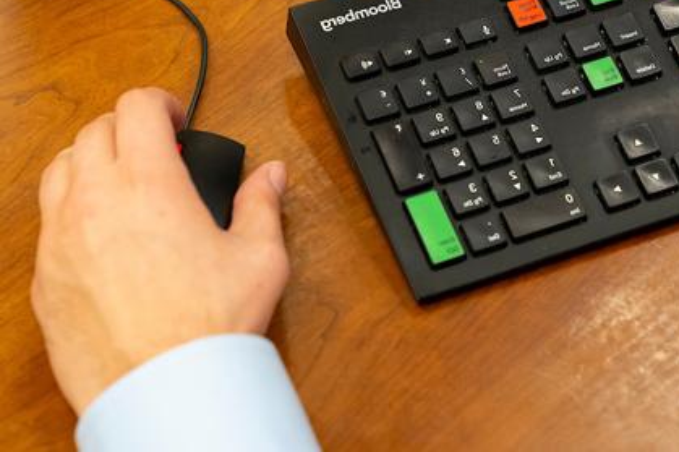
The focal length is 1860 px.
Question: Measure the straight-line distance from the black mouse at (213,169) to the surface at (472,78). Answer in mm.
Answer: 133 millimeters

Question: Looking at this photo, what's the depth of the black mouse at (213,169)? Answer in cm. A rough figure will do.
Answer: 88 centimeters

